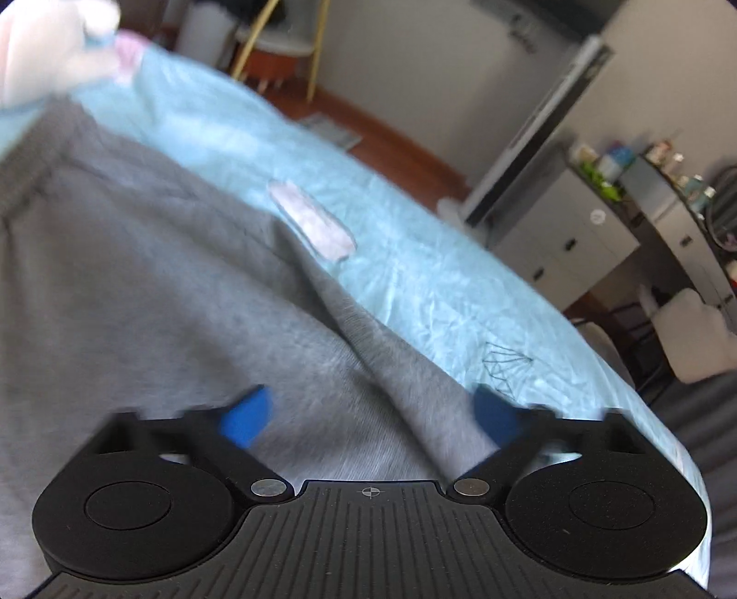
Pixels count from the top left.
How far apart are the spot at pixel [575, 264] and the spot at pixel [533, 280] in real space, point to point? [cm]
Roughly 18.3 centimeters
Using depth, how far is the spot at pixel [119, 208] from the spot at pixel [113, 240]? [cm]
Roughly 2.4 centimeters
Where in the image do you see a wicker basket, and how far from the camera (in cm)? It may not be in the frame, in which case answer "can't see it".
can't see it
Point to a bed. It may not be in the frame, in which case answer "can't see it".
[442, 281]
